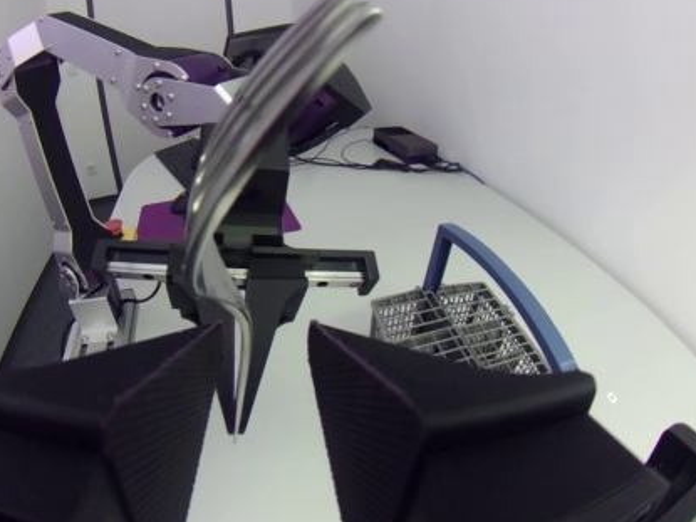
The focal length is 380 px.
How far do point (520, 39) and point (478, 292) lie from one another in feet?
2.290

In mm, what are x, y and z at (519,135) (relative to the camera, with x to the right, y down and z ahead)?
(446, -301, 862)

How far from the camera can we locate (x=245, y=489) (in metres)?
0.330

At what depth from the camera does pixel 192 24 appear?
2.155m

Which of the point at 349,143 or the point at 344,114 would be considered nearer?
the point at 344,114

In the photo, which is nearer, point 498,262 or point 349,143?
point 498,262

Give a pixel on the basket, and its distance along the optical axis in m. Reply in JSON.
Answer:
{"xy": [453, 326], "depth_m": 0.372}

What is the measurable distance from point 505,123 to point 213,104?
87.7 centimetres

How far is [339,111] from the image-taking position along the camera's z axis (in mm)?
208

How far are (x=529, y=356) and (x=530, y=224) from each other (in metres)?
0.585

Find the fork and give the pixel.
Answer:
[259, 116]

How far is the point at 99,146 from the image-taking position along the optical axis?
235.2 centimetres

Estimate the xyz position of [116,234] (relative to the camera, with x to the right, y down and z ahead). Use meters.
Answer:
(-0.414, -0.044, 0.595)

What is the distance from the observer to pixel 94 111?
219.7cm

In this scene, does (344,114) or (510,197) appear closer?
(344,114)

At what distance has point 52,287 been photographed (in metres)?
1.601

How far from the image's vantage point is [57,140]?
322mm

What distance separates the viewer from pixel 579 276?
0.665 meters

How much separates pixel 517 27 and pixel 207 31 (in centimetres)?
231.7
